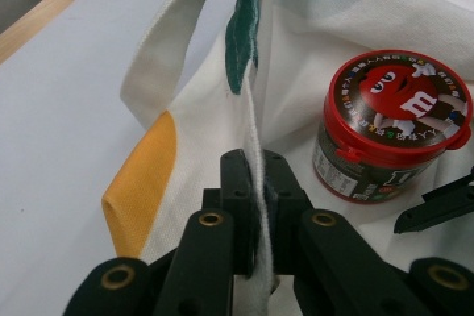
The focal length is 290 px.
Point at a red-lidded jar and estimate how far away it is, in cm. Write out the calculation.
Pixel: (398, 105)
Endpoints: (343, 64), (421, 170)
Size in the image = sqrt((421 - 343)^2 + (170 - 64)^2) = 132 px
True size ≈ 6.6 cm
Depth = focal length * true size / size in the image = 290 * 6.6 / 132 = 14.5 cm
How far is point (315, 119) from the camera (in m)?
0.211
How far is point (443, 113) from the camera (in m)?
0.128
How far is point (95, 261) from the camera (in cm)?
19.9
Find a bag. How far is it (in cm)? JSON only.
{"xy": [278, 33], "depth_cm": 19.7}
